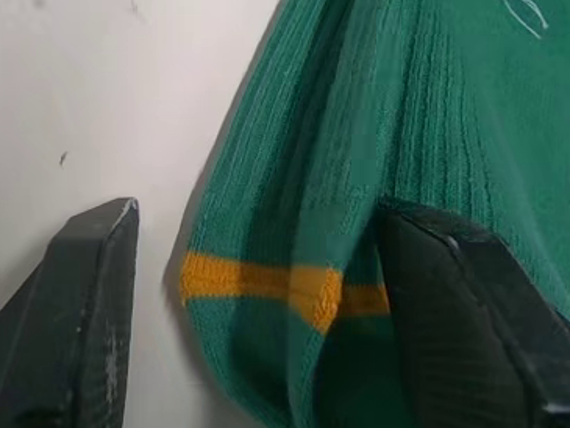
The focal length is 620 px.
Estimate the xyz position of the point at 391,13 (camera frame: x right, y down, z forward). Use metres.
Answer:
(0.019, -0.036, 0.110)

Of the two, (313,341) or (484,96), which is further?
(484,96)

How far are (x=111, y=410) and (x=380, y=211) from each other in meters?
0.048

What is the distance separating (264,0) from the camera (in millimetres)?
129

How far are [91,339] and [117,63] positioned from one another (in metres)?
0.064

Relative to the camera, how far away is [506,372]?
66 mm

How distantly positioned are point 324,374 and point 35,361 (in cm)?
4.6

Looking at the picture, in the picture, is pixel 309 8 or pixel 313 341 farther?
pixel 309 8

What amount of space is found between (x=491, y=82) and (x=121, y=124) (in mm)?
69

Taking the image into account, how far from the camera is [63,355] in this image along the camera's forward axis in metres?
0.061

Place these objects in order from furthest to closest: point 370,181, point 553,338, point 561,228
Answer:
point 561,228, point 370,181, point 553,338

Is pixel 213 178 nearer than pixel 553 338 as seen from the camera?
No

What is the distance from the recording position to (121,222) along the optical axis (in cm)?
8.2

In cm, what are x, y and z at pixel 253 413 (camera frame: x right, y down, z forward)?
(-0.5, 3.0, 9.8)

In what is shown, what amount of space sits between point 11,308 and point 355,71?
0.220ft

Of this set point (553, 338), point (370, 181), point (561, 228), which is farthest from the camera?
point (561, 228)

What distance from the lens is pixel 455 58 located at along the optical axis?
0.371 ft

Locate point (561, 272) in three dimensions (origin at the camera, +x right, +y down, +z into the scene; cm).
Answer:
(5.0, 1.0, 12.2)

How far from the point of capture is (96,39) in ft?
0.367

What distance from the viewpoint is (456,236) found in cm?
7.9

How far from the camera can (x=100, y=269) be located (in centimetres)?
7.1

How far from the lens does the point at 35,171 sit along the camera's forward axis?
0.102 metres

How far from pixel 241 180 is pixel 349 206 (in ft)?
0.057
